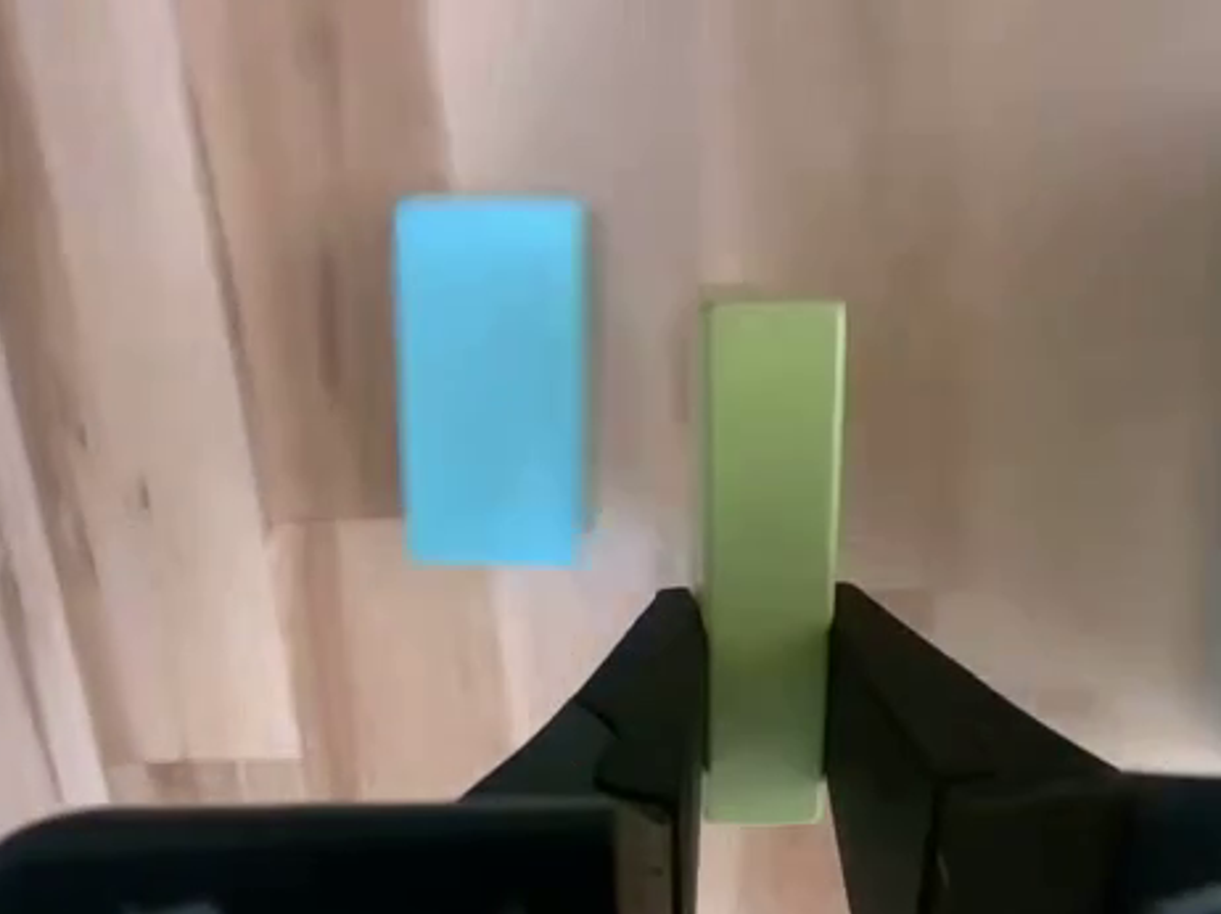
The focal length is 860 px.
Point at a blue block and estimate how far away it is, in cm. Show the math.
Position in the image: (492, 268)
Endpoints: (491, 199), (491, 563)
Apparent size = 563 − 199 = 364 px
Actual size ≈ 6.1 cm
Distance from the camera = focal length × actual size ÷ apparent size = 860 × 6.1 ÷ 364 = 14.4 cm
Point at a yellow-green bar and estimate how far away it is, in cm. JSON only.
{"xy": [775, 339], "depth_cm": 8.5}
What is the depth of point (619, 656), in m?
0.09
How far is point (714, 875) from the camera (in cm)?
17.7
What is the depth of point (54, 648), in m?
0.17
